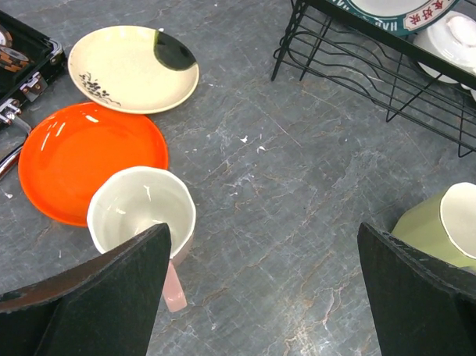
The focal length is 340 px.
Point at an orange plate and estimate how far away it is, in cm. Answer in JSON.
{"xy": [91, 140], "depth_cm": 38.3}
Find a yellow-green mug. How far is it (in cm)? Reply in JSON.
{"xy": [471, 218], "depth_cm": 36.4}
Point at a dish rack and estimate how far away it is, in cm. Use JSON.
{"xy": [354, 55], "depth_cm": 48.2}
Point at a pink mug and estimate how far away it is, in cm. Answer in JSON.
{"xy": [142, 198], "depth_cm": 29.6}
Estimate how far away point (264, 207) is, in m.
0.412
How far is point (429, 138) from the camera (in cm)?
51.0
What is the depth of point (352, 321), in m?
0.385
